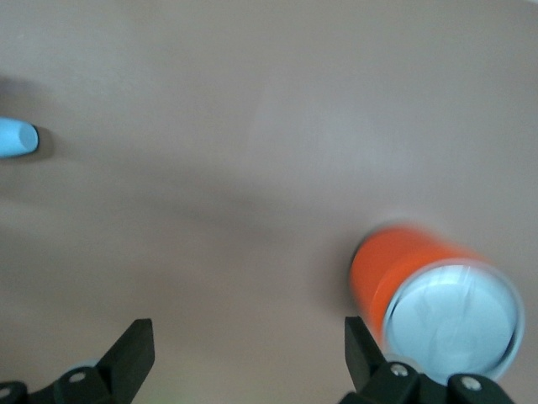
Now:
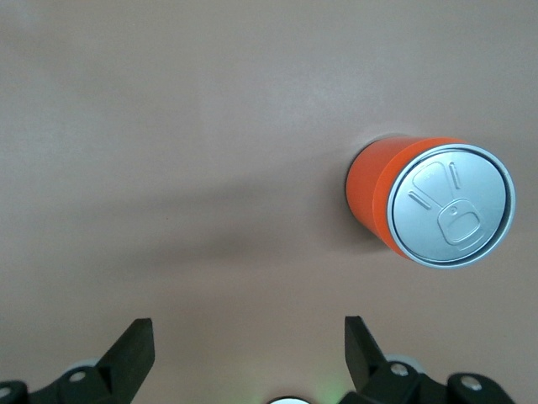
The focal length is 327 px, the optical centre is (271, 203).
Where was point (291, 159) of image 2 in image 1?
[316, 203]
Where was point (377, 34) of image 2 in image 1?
[446, 126]
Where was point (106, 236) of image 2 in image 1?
[112, 197]
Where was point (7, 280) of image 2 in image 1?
[0, 196]
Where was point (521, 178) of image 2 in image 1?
[524, 317]
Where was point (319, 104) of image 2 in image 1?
[364, 165]
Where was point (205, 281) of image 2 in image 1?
[184, 280]
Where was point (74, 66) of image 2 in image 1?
[156, 32]
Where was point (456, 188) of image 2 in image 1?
[465, 308]
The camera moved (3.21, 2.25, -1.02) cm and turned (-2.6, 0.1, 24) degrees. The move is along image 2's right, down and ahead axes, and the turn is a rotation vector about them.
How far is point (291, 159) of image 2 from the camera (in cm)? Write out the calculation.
Match in image 1: (316, 203)
Lens distortion: small
Corrected for the turn = (316, 203) rotated by (2.6, -0.1, -24) degrees = (309, 170)
Disparity in x = 309 − 291 = 18 px
Pixels from centre = 309 − 271 = 38 px
Depth = (focal length × move right − pixels from centre × move ahead) ÷ disparity = (327 × 3.21 − 38 × (-1.02)) ÷ 18 = (1049.67 − (-38.76)) ÷ 18 = 1088.43 ÷ 18 = 60.5 cm
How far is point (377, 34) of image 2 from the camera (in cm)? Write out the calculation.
Match in image 1: (446, 126)
Lens distortion: small
Corrected for the turn = (446, 126) rotated by (2.6, -0.1, -24) degrees = (398, 45)
Disparity in x = 398 − 377 = 21 px
Pixels from centre = 398 − 271 = 127 px
Depth = (focal length × move right − pixels from centre × move ahead) ÷ disparity = (327 × 3.21 − 127 × (-1.02)) ÷ 21 = (1049.67 − (-129.54)) ÷ 21 = 1179.21 ÷ 21 = 56.2 cm
